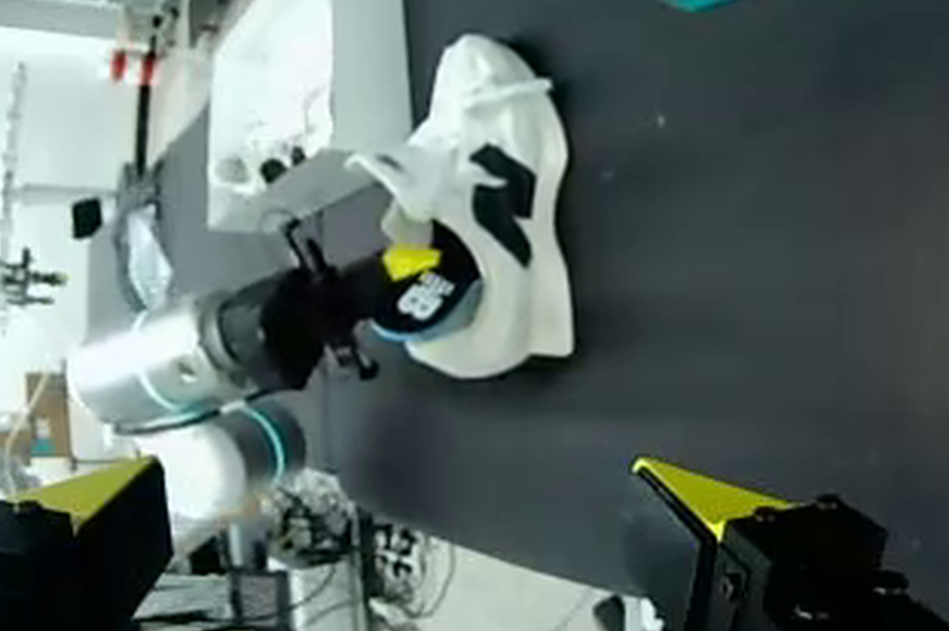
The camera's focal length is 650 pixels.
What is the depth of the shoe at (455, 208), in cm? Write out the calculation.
True size: about 13.2 cm
Edge pixels: (386, 216), (555, 197)
Size in pixels = sqrt((555 - 386)^2 + (216 - 197)^2) = 170 px
Distance = focal length * true size / size in pixels = 650 * 13.2 / 170 = 50.5 cm
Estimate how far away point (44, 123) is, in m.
4.306
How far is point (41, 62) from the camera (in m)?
4.348
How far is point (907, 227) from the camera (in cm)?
28.2
